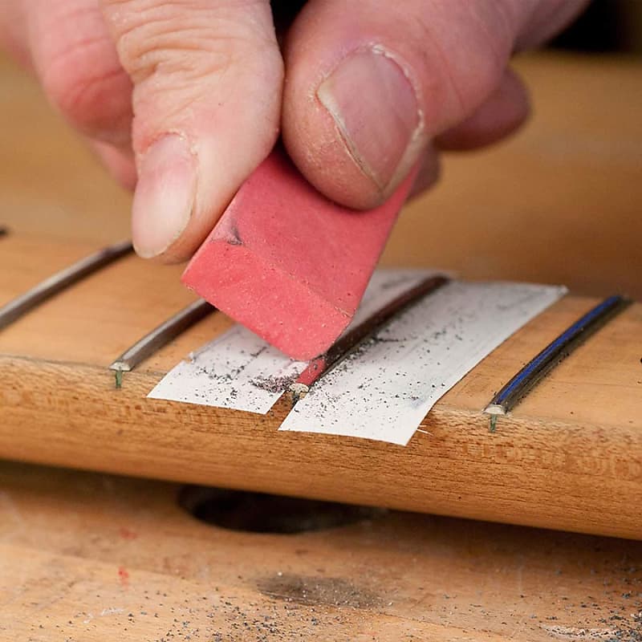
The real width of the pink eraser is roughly 0.025 metres.
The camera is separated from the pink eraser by 0.219 metres.
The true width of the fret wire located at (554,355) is 0.003 metres.
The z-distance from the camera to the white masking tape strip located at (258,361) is 0.225 metres.
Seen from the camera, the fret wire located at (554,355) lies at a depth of 0.226 metres.
